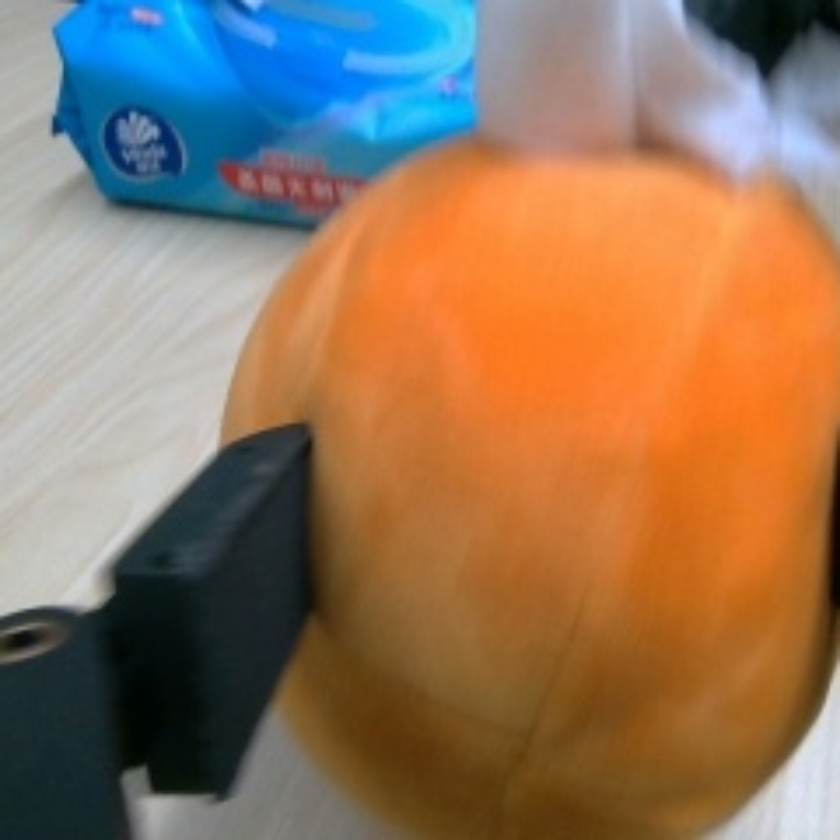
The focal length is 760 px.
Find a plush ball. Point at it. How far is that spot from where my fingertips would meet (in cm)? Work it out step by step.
Where the fingertips would meet: pixel (571, 470), depth ≈ 11.4 cm
Plush ball: pixel (554, 341), depth ≈ 8.3 cm
Forward = object depth - fingertip depth = 8.3 - 11.4 = -3.1 cm
Right of the fingertips ≈ -0.4 cm
Down from the fingertips ≈ -1.6 cm
Straight-line distance = sqrt(forward^2 + right^2 + down^2) = sqrt((-3.1)^2 + (-0.4)^2 + (-1.6)^2) = 3.5 cm
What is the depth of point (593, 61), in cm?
10.6
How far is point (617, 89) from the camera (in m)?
0.106
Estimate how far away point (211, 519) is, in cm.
7.2
